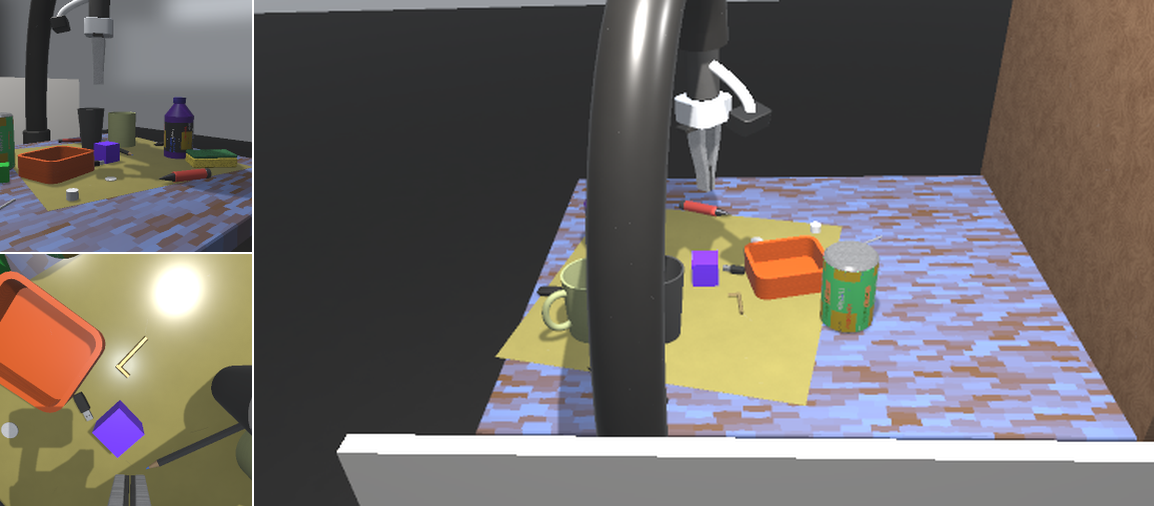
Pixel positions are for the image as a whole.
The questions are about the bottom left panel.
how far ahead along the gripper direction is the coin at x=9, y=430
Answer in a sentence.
Along the tool axis, the coin at x=9, y=430 sits beyond the tool tip by 16.1 cm.
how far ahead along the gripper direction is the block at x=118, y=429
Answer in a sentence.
Along the tool axis, the block at x=118, y=429 sits beyond the tool tip by 12.8 cm.
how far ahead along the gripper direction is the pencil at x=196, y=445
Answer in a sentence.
Along the tool axis, the pencil at x=196, y=445 sits beyond the tool tip by 16.0 cm.
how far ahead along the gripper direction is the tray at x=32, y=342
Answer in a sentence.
Along the tool axis, the tray at x=32, y=342 sits beyond the tool tip by 16.3 cm.
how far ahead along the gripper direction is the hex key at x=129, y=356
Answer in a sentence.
Along the tool axis, the hex key at x=129, y=356 sits beyond the tool tip by 16.4 cm.
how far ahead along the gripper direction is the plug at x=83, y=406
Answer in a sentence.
Along the tool axis, the plug at x=83, y=406 sits beyond the tool tip by 15.5 cm.
